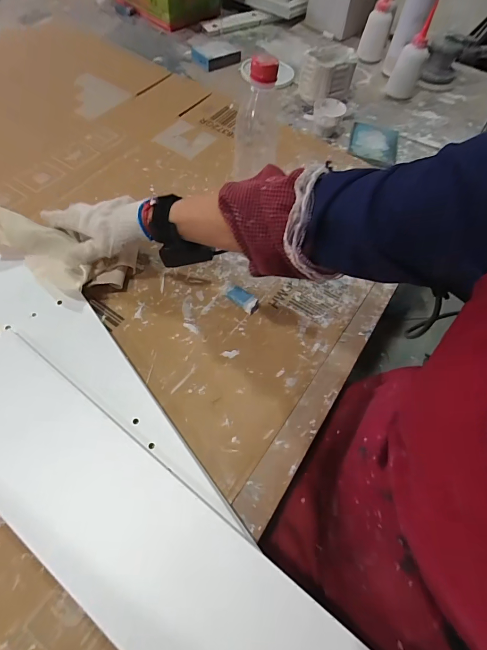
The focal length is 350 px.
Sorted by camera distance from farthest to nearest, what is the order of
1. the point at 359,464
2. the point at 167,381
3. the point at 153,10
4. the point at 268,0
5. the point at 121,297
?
1. the point at 268,0
2. the point at 153,10
3. the point at 121,297
4. the point at 167,381
5. the point at 359,464

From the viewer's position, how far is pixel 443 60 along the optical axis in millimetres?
827

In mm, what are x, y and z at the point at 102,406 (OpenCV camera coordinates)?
(-152, 89, 375)

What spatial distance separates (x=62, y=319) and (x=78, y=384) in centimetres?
9.1

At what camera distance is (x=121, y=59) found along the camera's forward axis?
0.797 metres

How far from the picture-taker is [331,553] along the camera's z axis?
0.366 meters

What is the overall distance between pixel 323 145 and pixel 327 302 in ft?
1.263

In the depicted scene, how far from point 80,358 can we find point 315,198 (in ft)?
1.018

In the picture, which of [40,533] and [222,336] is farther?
[222,336]

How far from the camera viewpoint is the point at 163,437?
37.0 centimetres

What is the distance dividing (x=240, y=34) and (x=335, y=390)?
3.308 feet

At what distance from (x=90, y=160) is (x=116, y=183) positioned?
0.081 metres

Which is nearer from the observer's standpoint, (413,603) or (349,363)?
(413,603)

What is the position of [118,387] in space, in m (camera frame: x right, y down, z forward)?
(-0.141, 0.072, 0.393)

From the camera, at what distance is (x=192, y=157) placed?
0.646m

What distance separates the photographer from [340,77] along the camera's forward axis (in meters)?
0.751

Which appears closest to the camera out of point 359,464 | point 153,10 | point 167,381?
point 359,464

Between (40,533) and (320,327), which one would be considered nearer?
(40,533)

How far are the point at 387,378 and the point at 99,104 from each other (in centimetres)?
78.5

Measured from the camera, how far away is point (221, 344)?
455 millimetres

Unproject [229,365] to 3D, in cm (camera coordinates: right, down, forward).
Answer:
(-1.8, 5.2, 44.2)

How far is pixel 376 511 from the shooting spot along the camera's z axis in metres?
0.336

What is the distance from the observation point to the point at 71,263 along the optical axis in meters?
0.456
